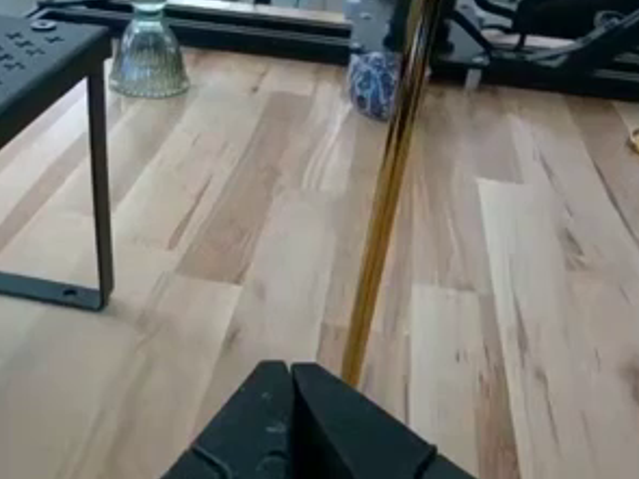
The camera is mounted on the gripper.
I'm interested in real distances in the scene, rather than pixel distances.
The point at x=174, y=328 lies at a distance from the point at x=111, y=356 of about 3.6 centimetres.
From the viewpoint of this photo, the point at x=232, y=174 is 47.8 centimetres away.
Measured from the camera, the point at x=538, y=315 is 38.3 centimetres away.
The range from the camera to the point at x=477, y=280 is 40.2 centimetres.
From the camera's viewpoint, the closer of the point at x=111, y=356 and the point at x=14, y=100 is the point at x=14, y=100.
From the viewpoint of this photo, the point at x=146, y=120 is 53.6 centimetres away.
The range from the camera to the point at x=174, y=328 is 33.3 centimetres.
